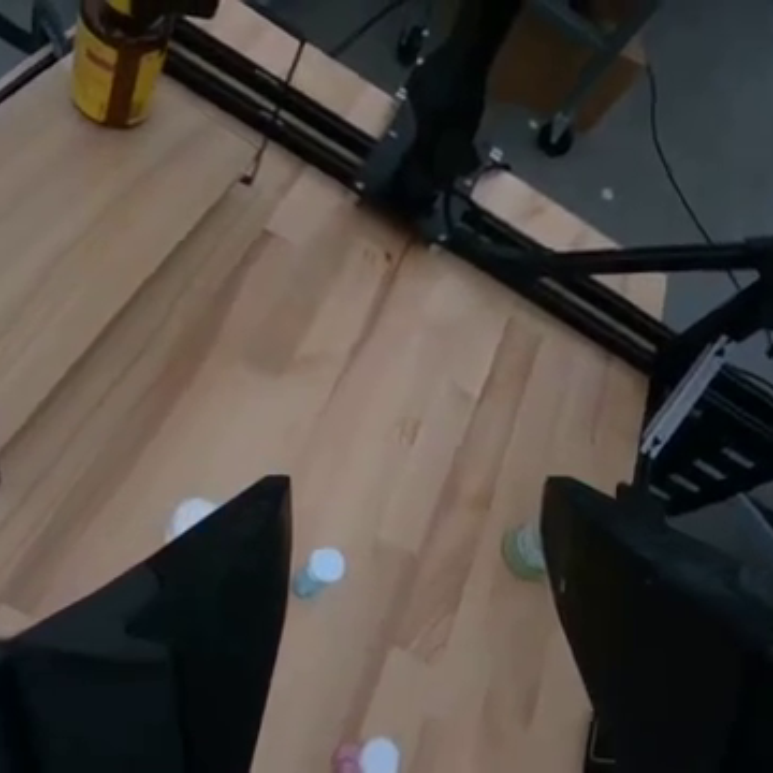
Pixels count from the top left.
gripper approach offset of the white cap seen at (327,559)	34.1 cm
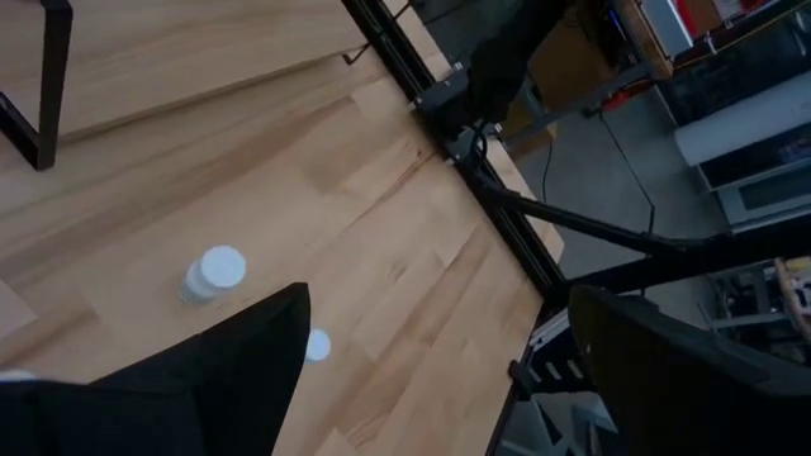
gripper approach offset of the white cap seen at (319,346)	19.7 cm
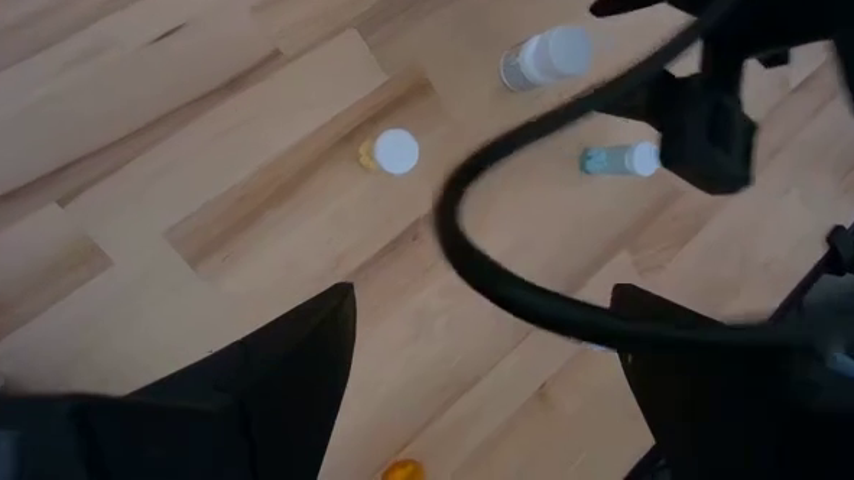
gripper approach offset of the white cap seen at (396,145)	17.1 cm
